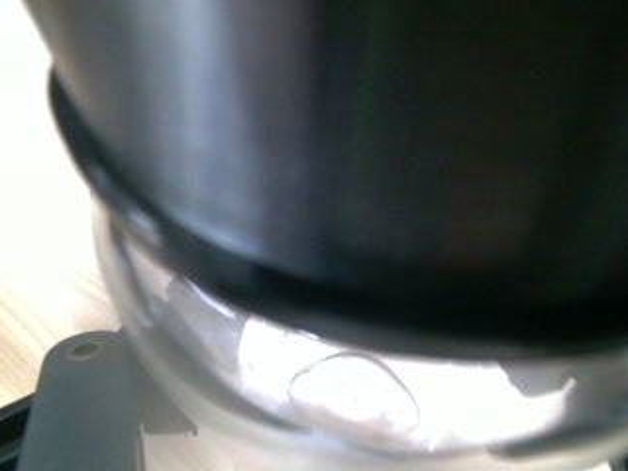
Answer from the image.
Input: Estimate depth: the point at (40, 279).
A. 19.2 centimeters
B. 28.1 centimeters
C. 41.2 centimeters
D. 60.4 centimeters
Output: A
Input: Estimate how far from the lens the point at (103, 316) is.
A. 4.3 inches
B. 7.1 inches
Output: B
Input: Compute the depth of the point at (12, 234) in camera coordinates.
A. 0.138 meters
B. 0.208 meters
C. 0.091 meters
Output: B
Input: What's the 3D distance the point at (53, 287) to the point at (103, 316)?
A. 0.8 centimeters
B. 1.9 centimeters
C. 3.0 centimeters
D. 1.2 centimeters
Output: C
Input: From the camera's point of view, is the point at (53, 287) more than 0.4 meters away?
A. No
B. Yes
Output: A
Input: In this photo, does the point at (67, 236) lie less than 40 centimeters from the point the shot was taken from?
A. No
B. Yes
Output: B
